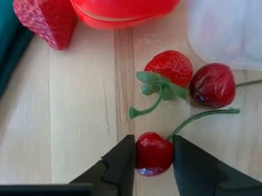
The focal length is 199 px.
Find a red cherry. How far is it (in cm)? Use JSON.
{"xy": [153, 154], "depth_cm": 9.8}
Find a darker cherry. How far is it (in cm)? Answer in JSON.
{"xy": [213, 85], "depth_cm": 9.6}
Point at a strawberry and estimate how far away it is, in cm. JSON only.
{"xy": [170, 68], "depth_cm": 9.9}
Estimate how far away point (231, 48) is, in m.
0.11
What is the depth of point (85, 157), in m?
0.12
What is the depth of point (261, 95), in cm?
10.8
